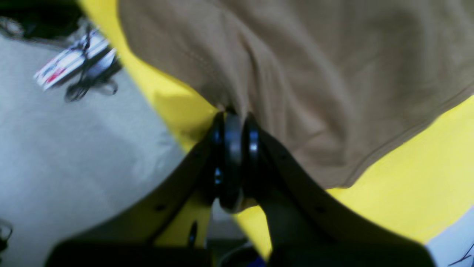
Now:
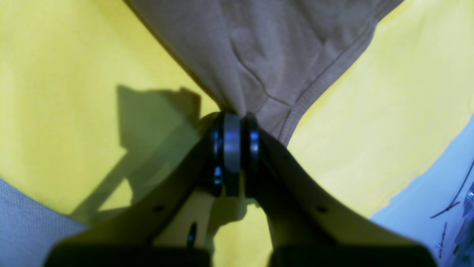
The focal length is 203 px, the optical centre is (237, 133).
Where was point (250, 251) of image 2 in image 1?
hidden
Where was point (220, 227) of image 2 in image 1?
hidden
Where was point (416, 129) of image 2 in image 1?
[458, 193]
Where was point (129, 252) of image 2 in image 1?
on the gripper
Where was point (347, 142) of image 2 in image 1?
[400, 190]
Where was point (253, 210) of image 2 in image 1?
hidden
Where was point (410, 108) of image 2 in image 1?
[456, 176]
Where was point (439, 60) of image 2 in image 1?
out of view
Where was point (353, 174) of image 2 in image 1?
[398, 217]
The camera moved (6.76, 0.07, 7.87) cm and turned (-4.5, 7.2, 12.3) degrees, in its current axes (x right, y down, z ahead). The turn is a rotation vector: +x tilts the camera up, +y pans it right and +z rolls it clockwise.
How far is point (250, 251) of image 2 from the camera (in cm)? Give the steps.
Same point in image 1: hidden, so can't triangulate
Depth by eye ≈ 19.1 cm
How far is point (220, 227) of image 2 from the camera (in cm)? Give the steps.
Same point in image 1: hidden, so can't triangulate
Depth by eye ≈ 16.0 cm
